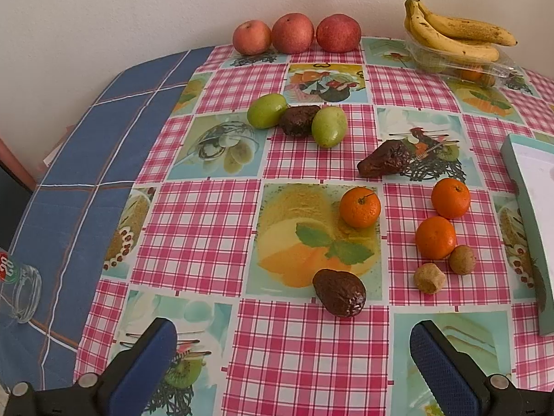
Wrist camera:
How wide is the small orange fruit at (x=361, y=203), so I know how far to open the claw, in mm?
I'd estimate 35 mm.
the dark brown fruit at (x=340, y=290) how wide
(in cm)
About 3.8 cm across.
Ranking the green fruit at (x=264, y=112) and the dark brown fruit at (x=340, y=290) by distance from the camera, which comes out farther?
The green fruit lies farther out.
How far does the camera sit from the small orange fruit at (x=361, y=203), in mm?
Close to 229 mm.
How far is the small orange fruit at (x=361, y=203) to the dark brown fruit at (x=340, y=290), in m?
Close to 0.077 m.
